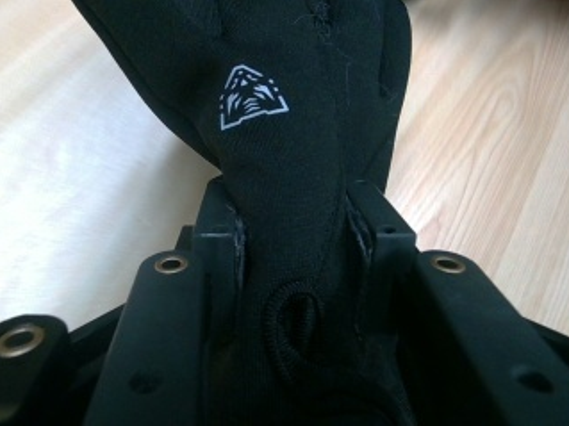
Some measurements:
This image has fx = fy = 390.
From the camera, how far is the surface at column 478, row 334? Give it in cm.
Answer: ~6.0 cm.
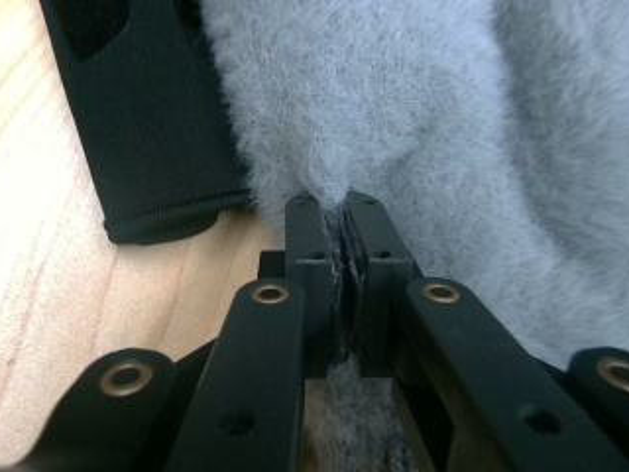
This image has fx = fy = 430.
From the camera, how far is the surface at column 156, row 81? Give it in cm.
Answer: ~11.1 cm.
